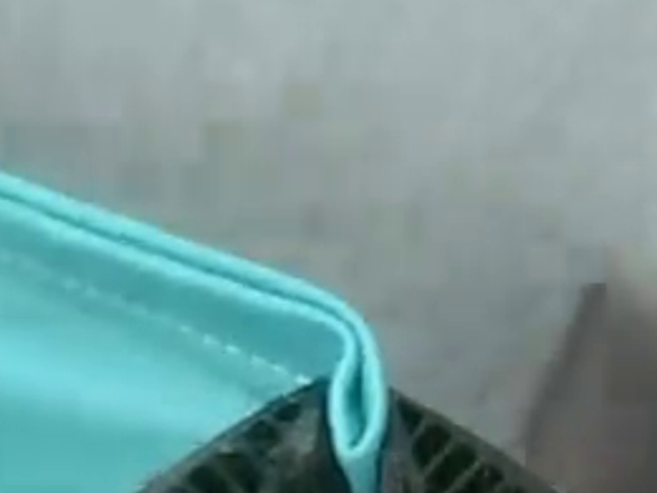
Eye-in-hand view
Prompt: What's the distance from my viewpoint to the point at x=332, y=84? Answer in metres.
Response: Around 0.269 m.

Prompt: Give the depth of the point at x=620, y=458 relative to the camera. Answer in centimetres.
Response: Around 24.1 cm.

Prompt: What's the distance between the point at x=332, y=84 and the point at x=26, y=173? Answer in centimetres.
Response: Around 7.1 cm.

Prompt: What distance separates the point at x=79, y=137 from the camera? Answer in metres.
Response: Around 0.262 m.

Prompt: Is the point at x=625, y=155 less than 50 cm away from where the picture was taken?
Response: Yep.

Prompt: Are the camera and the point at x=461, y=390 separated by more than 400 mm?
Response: Nope.

